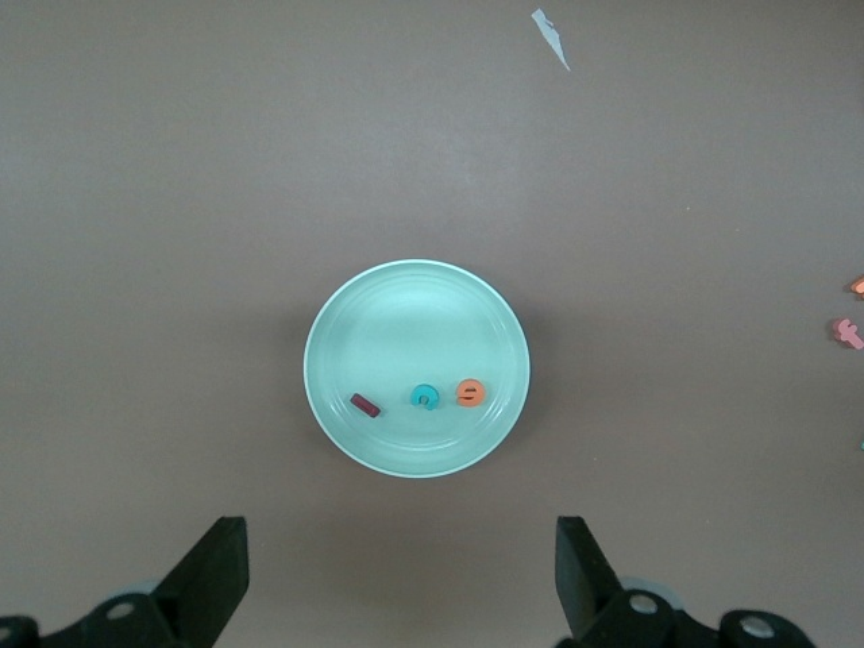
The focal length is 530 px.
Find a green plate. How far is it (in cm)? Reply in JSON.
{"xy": [409, 324], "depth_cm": 47.0}
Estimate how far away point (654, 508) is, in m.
0.510
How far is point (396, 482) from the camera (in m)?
0.503
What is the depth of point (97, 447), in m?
0.494
